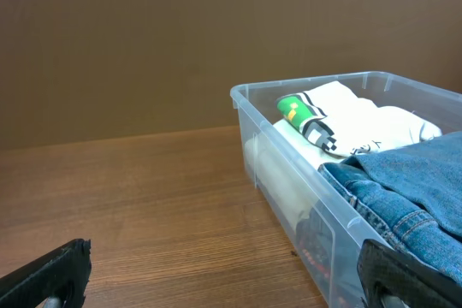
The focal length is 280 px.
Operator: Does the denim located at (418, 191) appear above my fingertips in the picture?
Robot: Yes.
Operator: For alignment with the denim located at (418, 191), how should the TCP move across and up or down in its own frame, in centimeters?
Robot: Right: 14.6cm / down: 4.5cm.
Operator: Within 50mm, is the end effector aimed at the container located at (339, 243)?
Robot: No.
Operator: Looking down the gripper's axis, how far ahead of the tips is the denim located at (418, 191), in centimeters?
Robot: Around 10.6cm.
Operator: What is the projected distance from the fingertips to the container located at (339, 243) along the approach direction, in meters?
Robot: Around 0.071m.
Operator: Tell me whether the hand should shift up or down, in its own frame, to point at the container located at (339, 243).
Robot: Down.
